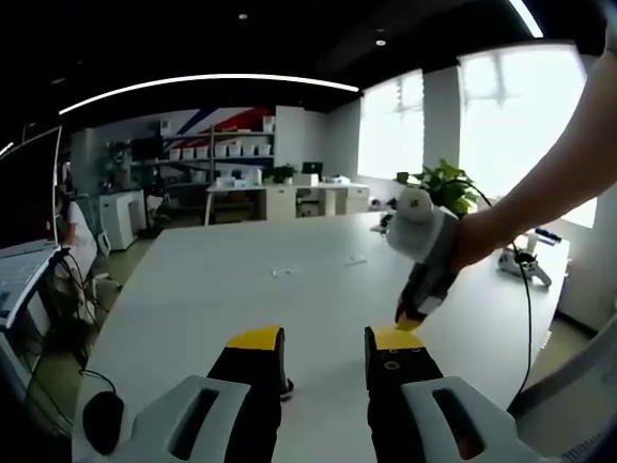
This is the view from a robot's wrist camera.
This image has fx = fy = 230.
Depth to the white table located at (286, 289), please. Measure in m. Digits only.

0.56

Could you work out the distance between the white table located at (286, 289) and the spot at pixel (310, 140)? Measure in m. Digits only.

6.21

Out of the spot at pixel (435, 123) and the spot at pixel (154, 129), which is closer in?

spot at pixel (435, 123)

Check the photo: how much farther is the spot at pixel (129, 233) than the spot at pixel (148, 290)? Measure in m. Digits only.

2.48

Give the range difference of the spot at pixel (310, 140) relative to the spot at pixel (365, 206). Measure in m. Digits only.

2.68

